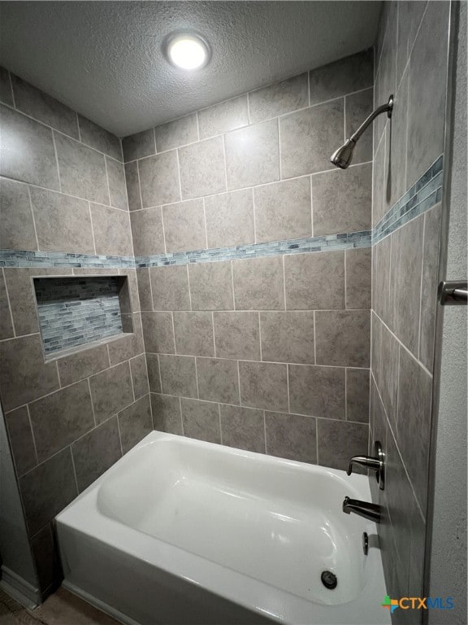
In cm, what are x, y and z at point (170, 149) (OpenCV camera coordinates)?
(-39, -100, 153)

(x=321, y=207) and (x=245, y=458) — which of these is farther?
(x=245, y=458)

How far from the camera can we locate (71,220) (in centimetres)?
133

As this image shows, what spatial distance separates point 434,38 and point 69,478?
79.6 inches

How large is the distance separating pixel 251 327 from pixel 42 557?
150 centimetres

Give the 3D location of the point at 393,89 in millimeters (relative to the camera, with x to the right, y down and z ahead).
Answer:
(506, -705, 790)

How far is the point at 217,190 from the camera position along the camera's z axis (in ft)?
4.74

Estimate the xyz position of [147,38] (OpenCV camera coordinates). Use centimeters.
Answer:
(-34, -107, 98)

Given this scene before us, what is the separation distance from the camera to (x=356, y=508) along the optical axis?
1024 millimetres

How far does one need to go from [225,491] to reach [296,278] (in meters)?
1.41

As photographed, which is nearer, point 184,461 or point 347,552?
point 347,552

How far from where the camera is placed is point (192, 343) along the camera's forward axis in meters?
1.66

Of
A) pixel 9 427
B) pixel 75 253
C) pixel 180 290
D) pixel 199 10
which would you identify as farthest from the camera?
pixel 180 290

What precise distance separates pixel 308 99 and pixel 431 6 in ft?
2.82

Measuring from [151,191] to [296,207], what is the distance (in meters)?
0.94

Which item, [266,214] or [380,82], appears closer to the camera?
[380,82]

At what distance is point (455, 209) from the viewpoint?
39 centimetres

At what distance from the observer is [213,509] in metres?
1.50

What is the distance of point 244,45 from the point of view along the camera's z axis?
104 centimetres

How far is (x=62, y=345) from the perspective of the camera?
1.35 metres

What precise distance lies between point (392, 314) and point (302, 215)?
722 mm

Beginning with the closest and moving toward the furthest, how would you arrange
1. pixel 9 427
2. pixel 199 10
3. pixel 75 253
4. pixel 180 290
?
pixel 199 10
pixel 9 427
pixel 75 253
pixel 180 290

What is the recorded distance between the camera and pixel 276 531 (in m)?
1.36
